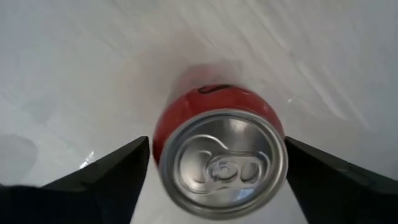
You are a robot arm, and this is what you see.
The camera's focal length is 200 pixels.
### distance camera the red cola can at column 221, row 158
A rough figure will do.
90 mm

